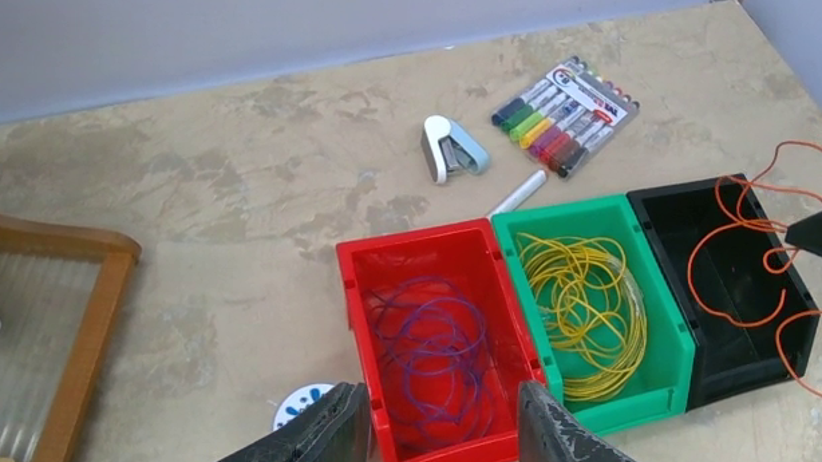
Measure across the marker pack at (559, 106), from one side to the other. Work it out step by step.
Real span ~ 10.0 cm
Opposite edges: (537, 83), (600, 149)
Span in the image = sqrt((600 - 537)**2 + (149 - 83)**2) = 91 px
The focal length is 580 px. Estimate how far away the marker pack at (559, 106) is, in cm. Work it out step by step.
Depth = focal length * real span / span in the image = 580 * 10.0 / 91 = 63.7 cm
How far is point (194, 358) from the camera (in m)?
0.447
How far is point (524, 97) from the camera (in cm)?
60.0
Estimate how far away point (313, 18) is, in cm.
54.6
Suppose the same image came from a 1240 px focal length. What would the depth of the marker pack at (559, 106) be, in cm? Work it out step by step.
Depth = focal length * real span / span in the image = 1240 * 10.0 / 91 = 136.3 cm
